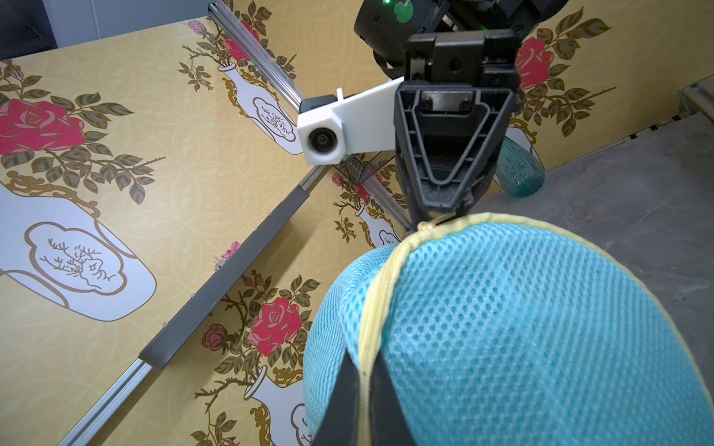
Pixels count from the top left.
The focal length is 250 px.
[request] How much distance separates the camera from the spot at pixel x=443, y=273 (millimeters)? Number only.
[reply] 96
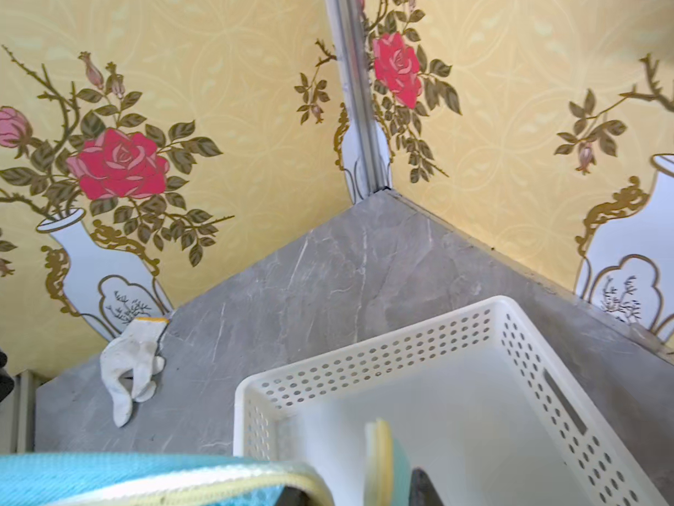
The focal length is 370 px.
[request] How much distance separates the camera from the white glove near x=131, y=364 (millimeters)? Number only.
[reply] 584
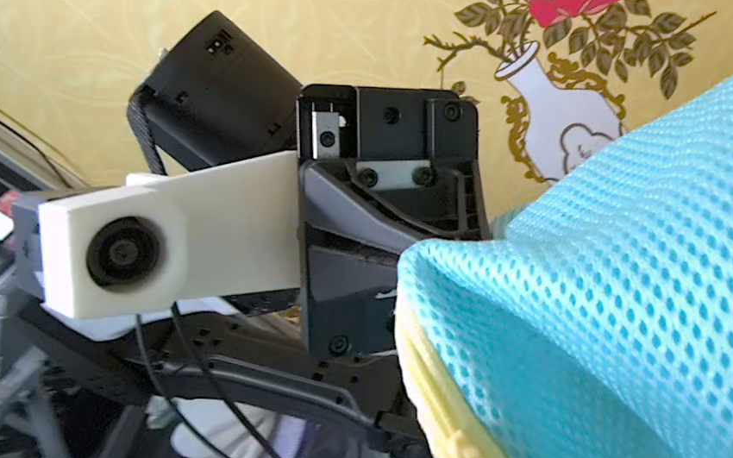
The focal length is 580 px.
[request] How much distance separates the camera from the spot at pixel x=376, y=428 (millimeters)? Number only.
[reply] 502
